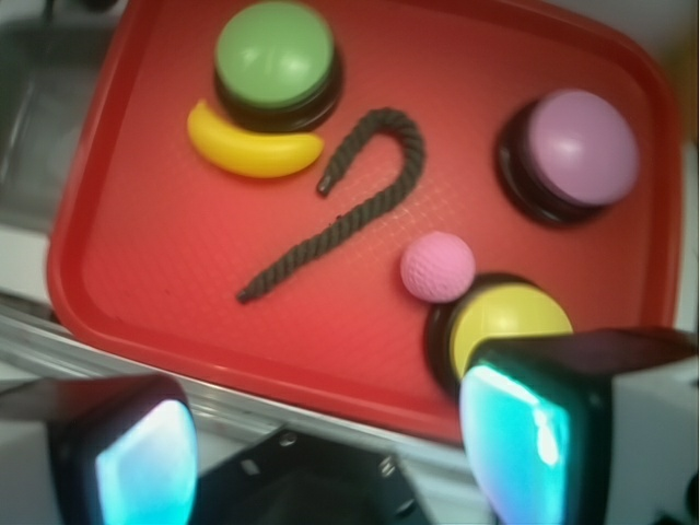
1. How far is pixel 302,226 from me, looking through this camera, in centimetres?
23.3 centimetres
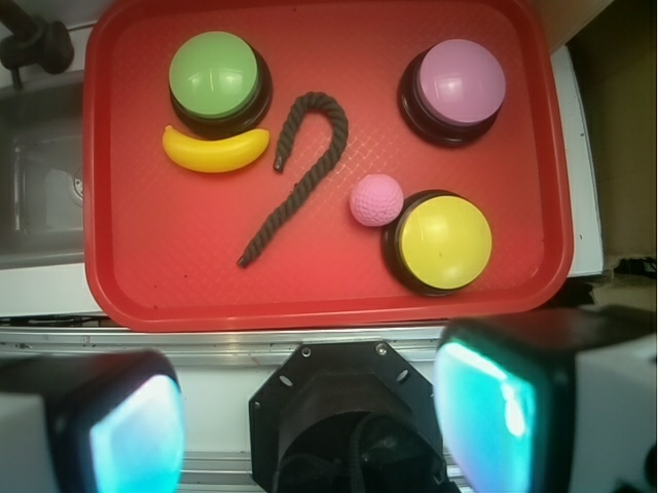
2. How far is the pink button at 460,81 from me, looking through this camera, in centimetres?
25.3 centimetres
